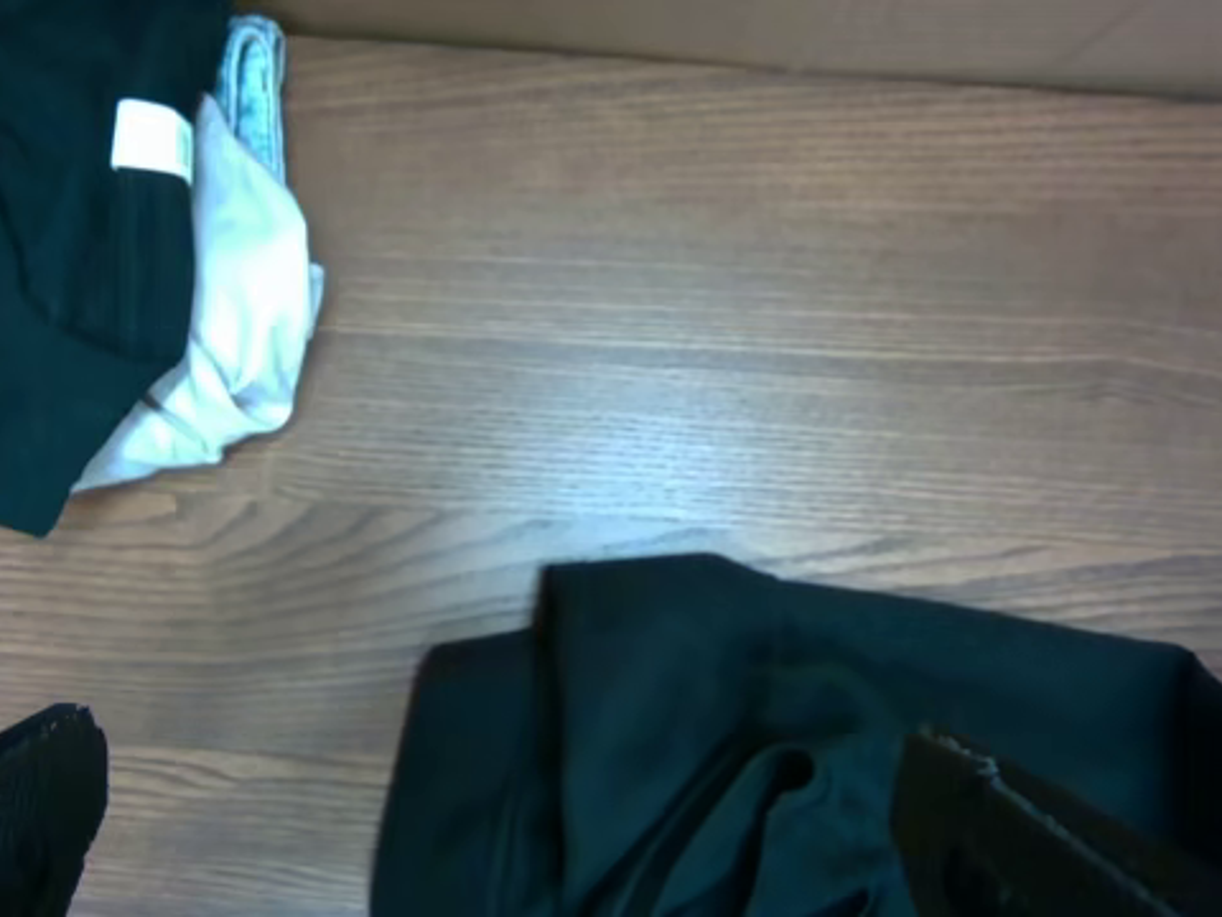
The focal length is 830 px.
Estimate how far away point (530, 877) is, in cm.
37.5
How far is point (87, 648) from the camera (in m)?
0.404
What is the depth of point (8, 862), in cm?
7.9
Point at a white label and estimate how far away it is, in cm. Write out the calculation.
Location: (154, 141)
Edges: (149, 169), (162, 106)
Apparent size = sqrt((162 - 149)^2 + (169 - 106)^2) = 64 px
Physical size ≈ 2.7 cm
Distance from the camera = focal length * physical size / apparent size = 830 * 2.7 / 64 = 35.0 cm
